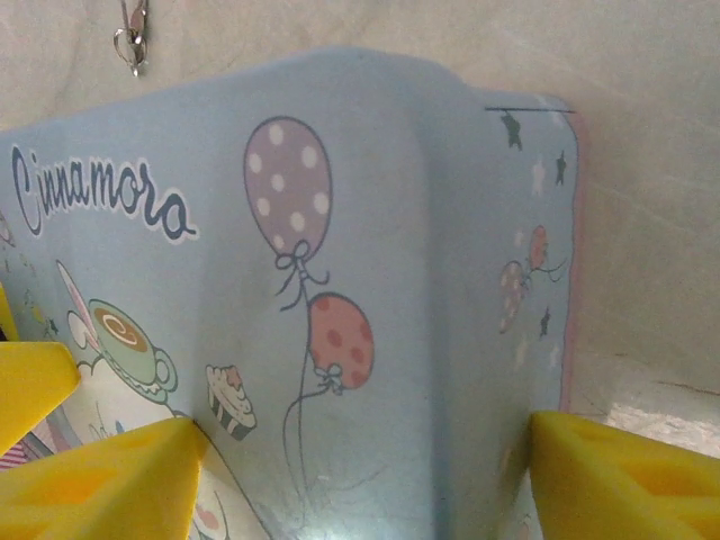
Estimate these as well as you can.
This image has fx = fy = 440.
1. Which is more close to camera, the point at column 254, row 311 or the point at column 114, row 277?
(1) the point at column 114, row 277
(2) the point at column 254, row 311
2
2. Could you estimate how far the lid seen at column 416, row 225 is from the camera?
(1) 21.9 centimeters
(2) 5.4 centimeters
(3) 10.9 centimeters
2
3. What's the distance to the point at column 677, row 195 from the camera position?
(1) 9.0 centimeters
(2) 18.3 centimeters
1
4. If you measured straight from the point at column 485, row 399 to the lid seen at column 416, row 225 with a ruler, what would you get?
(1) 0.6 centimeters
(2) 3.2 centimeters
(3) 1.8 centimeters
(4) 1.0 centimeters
2
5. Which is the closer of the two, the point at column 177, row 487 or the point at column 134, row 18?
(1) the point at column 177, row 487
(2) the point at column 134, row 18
1
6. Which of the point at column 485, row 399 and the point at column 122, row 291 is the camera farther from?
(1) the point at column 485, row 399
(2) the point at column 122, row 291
2
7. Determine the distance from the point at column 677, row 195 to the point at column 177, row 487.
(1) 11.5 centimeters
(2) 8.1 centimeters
1
